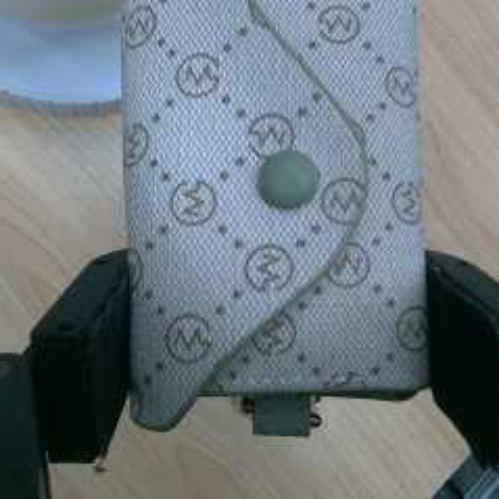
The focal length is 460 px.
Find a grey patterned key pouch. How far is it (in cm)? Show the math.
Pixel: (272, 186)
Edge pixels: (129, 219), (420, 212)
Apparent size = √((420 - 129)² + (219 - 212)²) = 291 px
True size ≈ 4.9 cm
Depth = focal length · true size / apparent size = 460 · 4.9 / 291 = 7.7 cm
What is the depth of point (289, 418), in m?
0.076
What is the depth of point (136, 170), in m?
0.076
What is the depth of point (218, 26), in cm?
7.4
